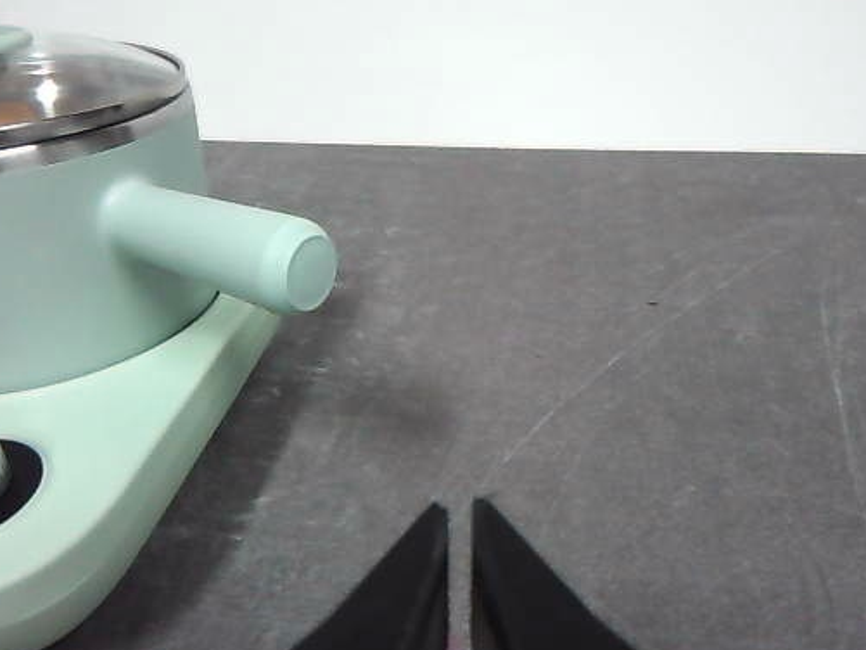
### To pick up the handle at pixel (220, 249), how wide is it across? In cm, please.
2.9

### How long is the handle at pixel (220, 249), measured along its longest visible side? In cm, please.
8.9

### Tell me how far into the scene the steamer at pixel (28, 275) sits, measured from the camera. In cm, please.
26.8

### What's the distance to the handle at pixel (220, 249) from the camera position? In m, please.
0.250

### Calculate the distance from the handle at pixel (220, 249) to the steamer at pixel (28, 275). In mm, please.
73

